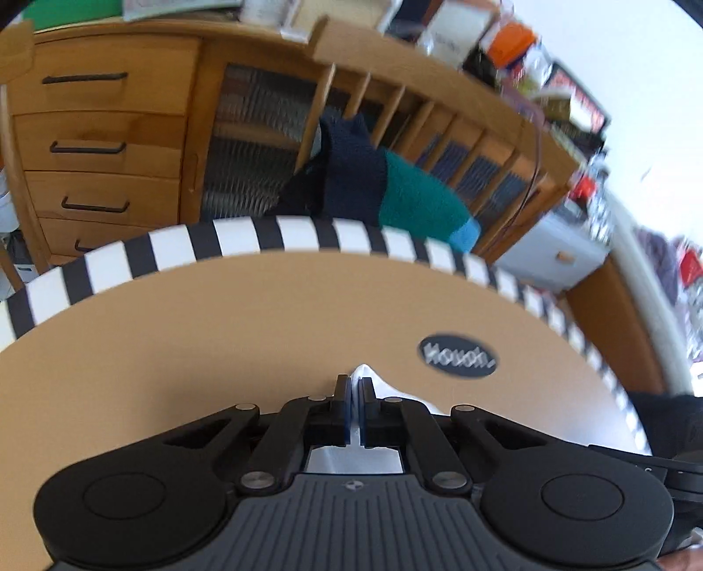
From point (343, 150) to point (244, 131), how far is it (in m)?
0.302

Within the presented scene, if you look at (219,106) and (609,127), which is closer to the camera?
(219,106)

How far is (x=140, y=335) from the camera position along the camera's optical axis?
0.147 m

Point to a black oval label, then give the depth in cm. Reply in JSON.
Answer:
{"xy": [457, 357], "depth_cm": 23.5}

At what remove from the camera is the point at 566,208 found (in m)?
0.729

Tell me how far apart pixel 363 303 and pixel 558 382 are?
8.61 inches

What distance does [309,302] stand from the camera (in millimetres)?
205

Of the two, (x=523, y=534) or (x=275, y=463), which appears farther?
(x=275, y=463)

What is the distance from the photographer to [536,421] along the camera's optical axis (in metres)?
0.236

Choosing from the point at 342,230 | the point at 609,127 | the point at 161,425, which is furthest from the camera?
the point at 609,127

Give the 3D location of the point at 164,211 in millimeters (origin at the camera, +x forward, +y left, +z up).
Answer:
(540, 369, 184)

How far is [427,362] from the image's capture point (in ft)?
0.721

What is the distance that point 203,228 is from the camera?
19.9cm

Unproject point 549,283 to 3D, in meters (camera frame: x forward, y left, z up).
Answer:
(1.054, -0.715, 0.085)

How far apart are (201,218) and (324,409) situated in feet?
2.061

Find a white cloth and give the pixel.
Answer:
[397, 392]

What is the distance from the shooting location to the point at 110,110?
0.339 metres

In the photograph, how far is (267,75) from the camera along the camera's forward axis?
40.1 cm

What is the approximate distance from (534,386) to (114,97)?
2.185 feet
